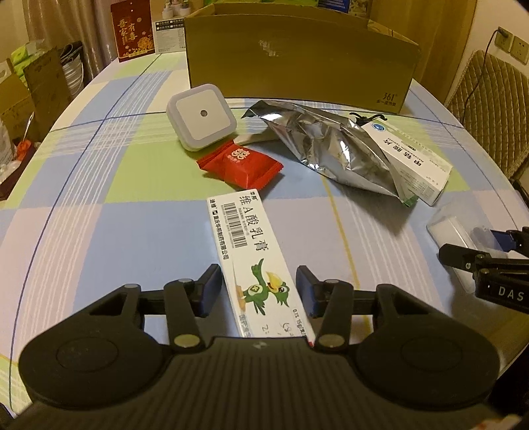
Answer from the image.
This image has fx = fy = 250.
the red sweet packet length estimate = 6.3 centimetres
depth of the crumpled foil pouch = 20.6 centimetres
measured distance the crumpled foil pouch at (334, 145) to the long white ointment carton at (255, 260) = 12.5 centimetres
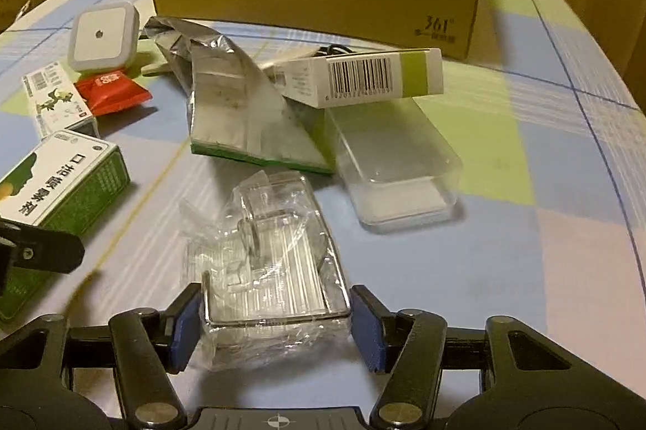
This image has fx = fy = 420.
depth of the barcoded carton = 19.4 centimetres
